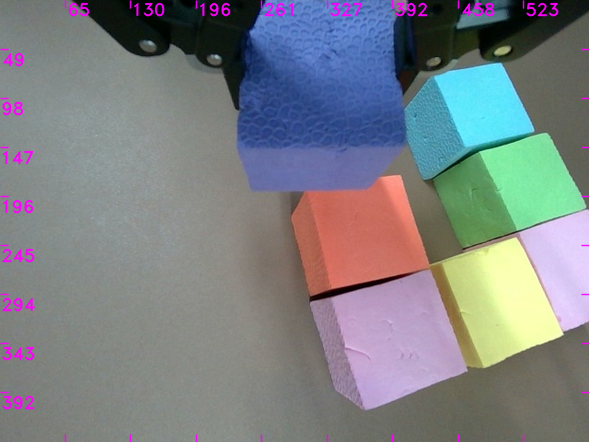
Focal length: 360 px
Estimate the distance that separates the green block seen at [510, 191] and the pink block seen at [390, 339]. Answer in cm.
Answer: ~12.7 cm.
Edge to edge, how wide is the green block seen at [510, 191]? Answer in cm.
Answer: ~5.7 cm.
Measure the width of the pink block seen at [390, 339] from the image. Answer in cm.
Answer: ~7.6 cm.
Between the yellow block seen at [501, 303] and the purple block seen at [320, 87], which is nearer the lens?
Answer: The purple block.
